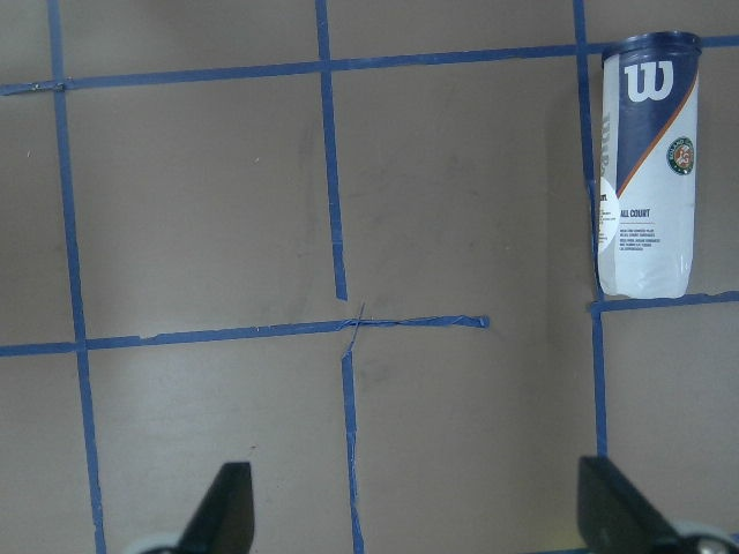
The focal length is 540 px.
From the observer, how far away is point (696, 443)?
0.516 meters

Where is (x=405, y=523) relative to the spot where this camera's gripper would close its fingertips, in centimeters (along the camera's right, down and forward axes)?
(2.1, 17.7, 35.3)

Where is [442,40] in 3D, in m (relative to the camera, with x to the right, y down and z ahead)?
(0.065, -0.217, 0.487)

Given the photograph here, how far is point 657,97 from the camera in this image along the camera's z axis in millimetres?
426

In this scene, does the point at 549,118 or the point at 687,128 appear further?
the point at 549,118

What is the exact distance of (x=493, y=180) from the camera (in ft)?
1.629

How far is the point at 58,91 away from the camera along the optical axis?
1.579 feet

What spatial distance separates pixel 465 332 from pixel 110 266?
13.18 inches

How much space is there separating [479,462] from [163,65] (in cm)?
47.0

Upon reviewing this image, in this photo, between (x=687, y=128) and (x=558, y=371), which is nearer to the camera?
(x=687, y=128)

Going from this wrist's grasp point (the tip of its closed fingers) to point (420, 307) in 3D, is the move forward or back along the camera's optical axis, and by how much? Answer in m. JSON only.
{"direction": "forward", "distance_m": 0.341}

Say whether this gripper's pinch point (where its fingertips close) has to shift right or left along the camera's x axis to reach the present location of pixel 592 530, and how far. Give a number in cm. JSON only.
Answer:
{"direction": "right", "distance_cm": 4.4}

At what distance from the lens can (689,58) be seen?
0.424m

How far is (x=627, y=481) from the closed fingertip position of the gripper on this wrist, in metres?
0.059

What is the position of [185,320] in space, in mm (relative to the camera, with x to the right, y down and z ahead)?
(-172, 38, 497)

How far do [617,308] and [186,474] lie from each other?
0.436 meters

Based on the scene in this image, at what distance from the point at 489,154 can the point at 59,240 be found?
15.83 inches

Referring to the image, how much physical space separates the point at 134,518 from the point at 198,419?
11.4 cm

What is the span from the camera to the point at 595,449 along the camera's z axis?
0.514m

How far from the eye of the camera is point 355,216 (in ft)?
1.625

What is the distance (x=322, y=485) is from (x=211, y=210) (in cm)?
27.8

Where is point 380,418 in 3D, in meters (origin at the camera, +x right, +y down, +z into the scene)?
(0.009, 0.132, 0.506)

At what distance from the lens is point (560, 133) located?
497 mm

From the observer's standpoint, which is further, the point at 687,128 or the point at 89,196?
the point at 89,196

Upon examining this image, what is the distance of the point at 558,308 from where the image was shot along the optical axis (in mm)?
505
